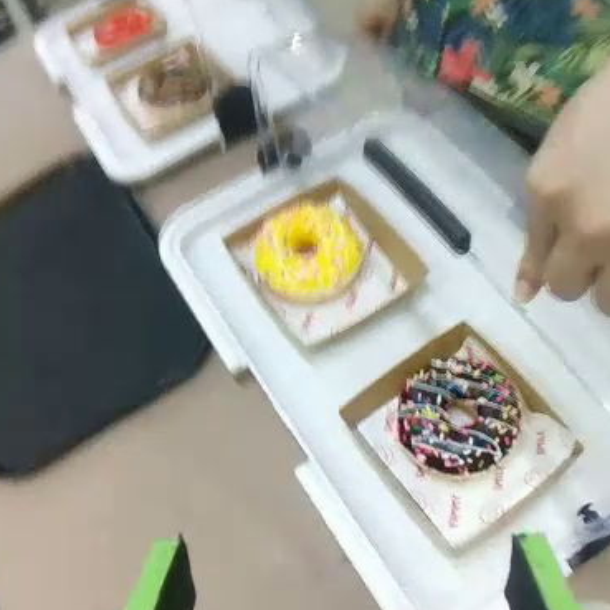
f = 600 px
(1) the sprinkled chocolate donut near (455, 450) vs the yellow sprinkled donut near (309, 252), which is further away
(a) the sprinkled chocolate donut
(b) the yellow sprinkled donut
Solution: (b)
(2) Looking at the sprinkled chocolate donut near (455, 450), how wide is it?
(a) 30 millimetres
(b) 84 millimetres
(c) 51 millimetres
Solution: (b)
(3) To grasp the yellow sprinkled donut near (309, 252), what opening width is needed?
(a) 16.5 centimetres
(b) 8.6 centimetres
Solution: (b)
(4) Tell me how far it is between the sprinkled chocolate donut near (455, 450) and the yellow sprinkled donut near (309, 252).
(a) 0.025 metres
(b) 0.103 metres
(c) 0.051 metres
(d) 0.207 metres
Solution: (d)
